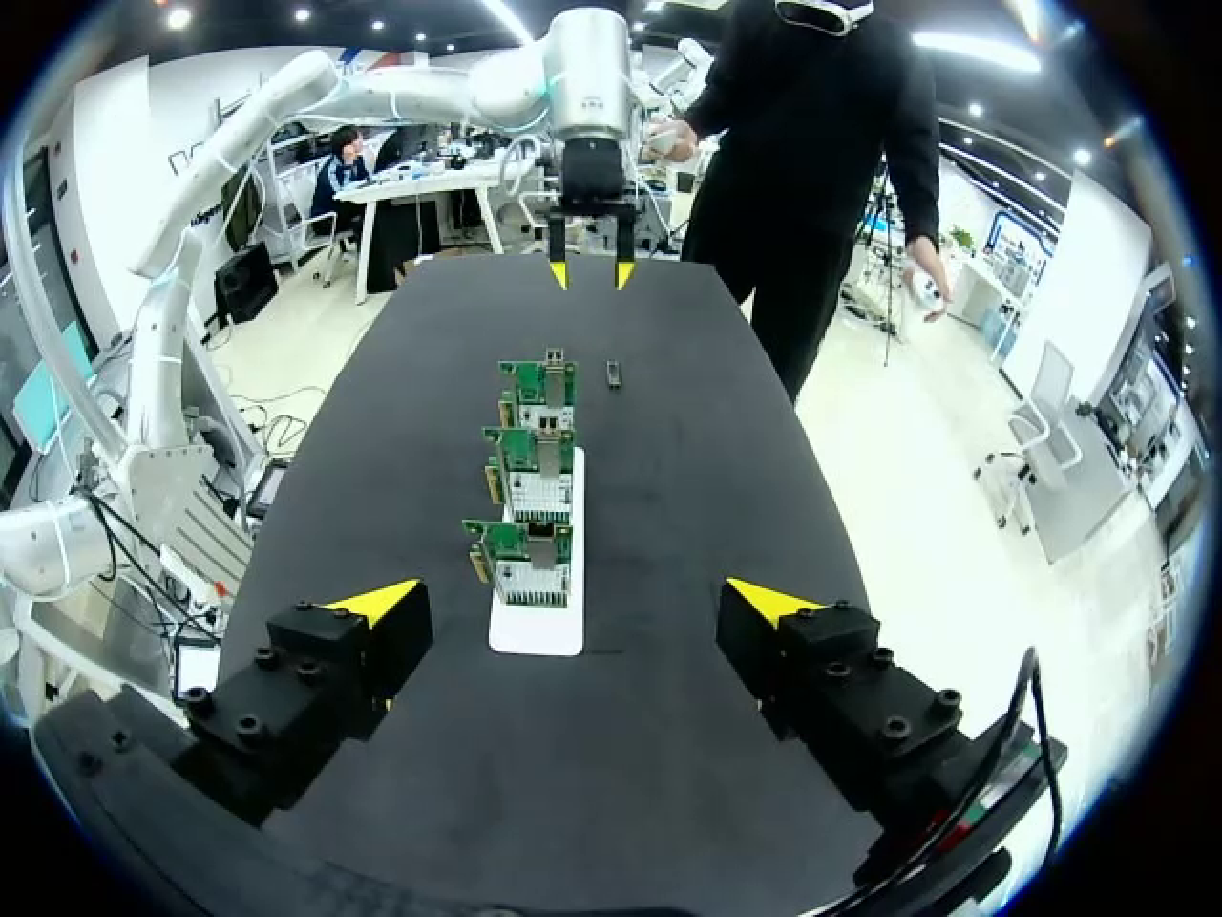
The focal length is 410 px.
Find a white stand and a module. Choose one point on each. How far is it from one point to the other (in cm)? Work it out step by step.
White stand: at (520, 629), depth ≈ 31.6 cm
Module: at (524, 558), depth ≈ 24.2 cm
Offset across the image ≈ 8.8 cm
Depth offset = 31.6 - 24.2 = 7.4 cm
Straight-line distance = √(offset across the image² + depth offset²) = √(8.8² + 7.4²) = 11.5 cm
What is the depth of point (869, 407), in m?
1.729
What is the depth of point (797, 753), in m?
0.233
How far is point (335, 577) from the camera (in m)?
0.333
